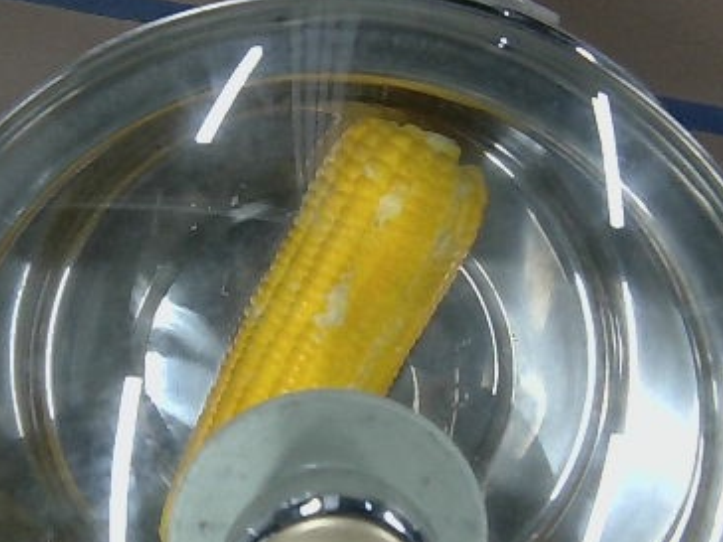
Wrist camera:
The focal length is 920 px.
the spot at (646, 26) distance from viewpoint (inches) ... 13.0
which nearer the spot at (557, 409) or the spot at (237, 52) ... spot at (237, 52)
distance from camera to the spot at (155, 239) (inches) ... 11.6
the spot at (267, 209) distance from viewpoint (inches) ... 11.6
depth reading for the spot at (557, 314) (inches) ... 11.9
